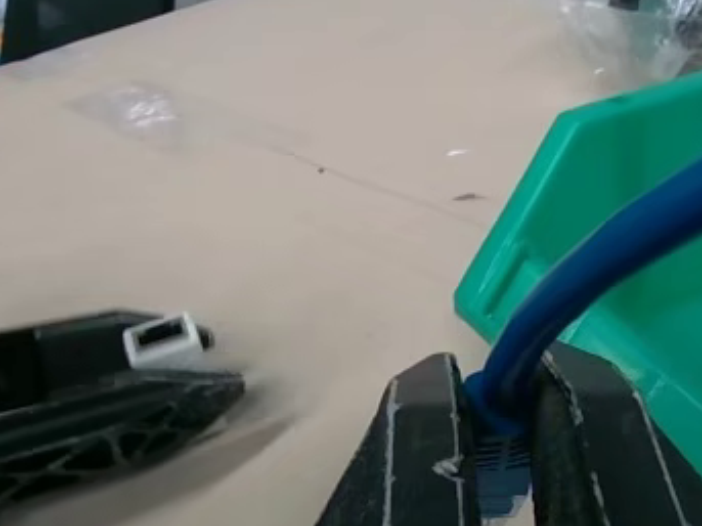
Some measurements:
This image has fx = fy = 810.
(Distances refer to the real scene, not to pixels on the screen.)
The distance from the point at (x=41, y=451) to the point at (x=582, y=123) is 16.1 cm.
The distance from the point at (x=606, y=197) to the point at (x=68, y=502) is 16.5 cm.
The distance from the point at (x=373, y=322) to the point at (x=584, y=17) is 22.1 cm.
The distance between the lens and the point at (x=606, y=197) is 21.9 cm.
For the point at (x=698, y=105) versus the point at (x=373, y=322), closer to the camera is the point at (x=698, y=105).
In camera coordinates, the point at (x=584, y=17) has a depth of 39.8 cm.
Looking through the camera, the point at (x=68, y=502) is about 21.5 cm away.
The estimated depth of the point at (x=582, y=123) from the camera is 21.0 cm.
